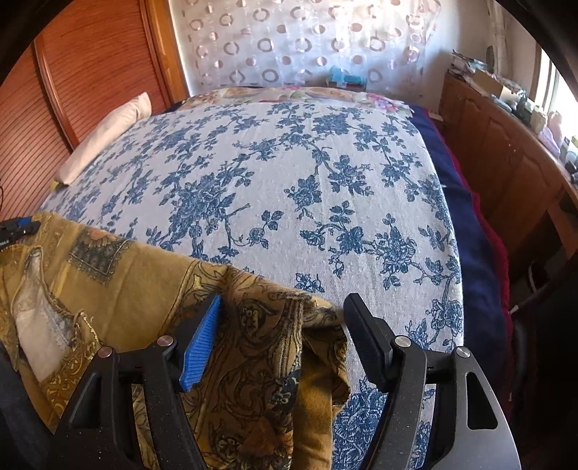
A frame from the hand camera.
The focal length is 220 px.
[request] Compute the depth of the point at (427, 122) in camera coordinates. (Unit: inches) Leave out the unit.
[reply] 32.7
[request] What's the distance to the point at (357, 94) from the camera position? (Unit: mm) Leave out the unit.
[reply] 1004
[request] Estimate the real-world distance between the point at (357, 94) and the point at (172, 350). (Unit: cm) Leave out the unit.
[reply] 134.2
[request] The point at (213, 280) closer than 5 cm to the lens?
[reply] no
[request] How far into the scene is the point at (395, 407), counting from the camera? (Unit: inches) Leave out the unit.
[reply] 1.6
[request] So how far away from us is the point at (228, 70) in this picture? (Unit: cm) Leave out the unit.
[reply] 159.0
